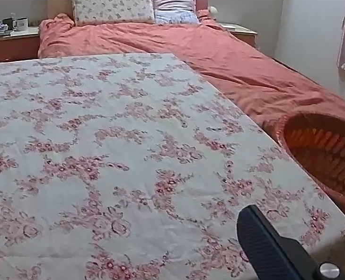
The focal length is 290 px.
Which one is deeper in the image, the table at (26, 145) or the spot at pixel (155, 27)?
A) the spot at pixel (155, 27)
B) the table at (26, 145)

A)

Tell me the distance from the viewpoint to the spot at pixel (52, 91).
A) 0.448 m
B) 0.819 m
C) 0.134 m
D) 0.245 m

A)

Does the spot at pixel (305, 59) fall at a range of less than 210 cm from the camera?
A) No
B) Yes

A)

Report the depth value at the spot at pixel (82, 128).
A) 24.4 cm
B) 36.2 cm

B)

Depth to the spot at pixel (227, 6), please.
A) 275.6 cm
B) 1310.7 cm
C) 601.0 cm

A)

